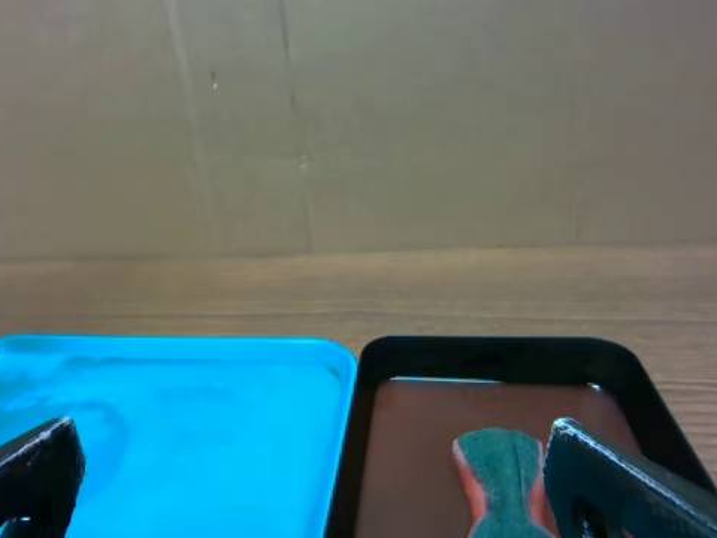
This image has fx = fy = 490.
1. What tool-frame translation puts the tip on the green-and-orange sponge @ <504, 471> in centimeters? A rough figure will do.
right: 11 centimeters, down: 15 centimeters, forward: 13 centimeters
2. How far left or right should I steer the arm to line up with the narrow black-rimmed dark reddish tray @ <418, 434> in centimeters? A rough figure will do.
right: 7 centimeters
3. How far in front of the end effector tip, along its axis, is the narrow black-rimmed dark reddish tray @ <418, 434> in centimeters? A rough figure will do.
approx. 18 centimeters
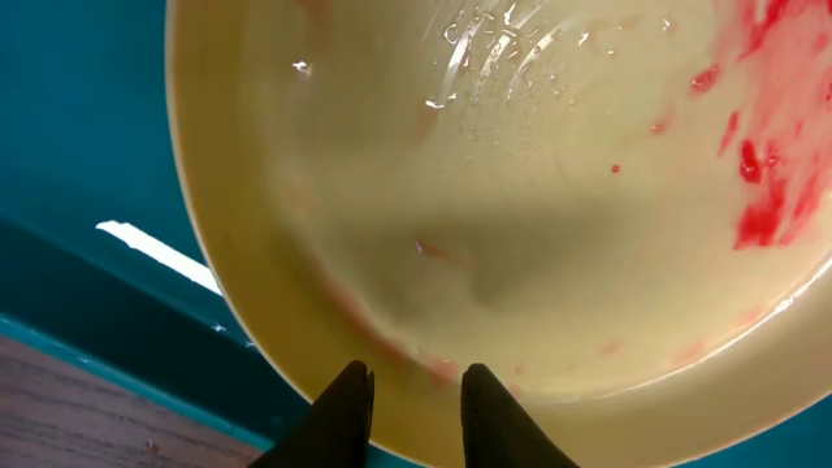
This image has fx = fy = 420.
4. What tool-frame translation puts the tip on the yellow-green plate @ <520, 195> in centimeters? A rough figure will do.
right: 3 centimeters, up: 3 centimeters, forward: 3 centimeters
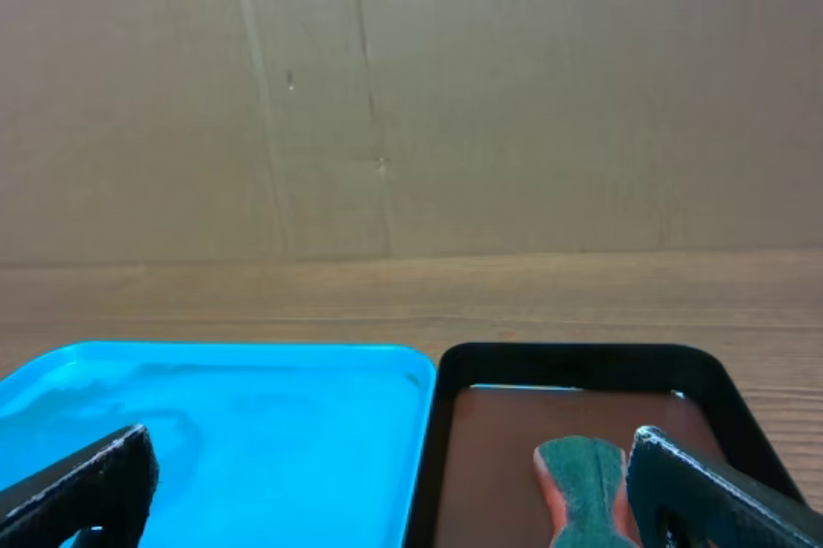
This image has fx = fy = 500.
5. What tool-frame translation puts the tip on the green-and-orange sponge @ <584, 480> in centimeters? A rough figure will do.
right: 11 centimeters, down: 15 centimeters, forward: 13 centimeters
